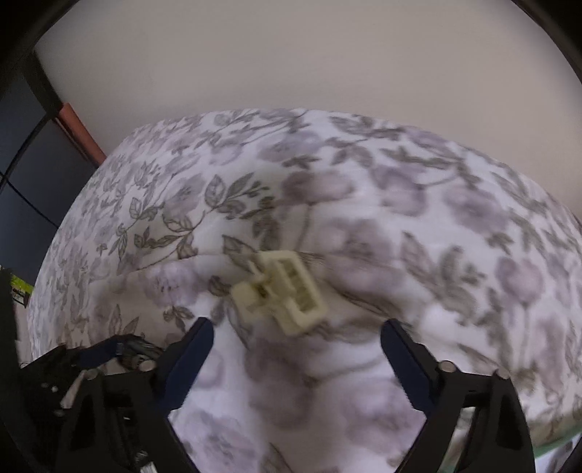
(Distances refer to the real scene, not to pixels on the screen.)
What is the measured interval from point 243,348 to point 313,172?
16.9cm

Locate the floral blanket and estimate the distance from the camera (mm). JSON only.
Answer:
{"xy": [400, 226], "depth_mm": 165}

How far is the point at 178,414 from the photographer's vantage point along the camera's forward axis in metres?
0.130

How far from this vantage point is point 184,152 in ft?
0.951

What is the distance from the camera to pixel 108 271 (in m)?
0.216

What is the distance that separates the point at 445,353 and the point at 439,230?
9.8 centimetres

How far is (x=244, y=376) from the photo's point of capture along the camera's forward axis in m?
0.139

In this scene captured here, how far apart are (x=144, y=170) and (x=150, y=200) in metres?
0.107

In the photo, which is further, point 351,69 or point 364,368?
point 351,69

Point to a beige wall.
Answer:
(291, 55)

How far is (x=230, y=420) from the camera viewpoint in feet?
0.410

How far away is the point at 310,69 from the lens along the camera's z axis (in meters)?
0.224

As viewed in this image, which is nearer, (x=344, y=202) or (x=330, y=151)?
(x=344, y=202)

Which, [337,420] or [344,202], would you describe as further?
[344,202]

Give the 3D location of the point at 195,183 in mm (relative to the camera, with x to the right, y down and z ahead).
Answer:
(-122, -88, 244)

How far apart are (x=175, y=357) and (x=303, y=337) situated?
8.8 centimetres

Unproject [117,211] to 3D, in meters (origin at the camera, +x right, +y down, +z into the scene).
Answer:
(-0.285, -0.071, 0.272)

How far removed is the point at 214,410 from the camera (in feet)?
0.426

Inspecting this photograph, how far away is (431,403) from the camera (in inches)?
2.15

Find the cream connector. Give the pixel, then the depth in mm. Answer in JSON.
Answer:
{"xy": [282, 293], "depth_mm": 111}
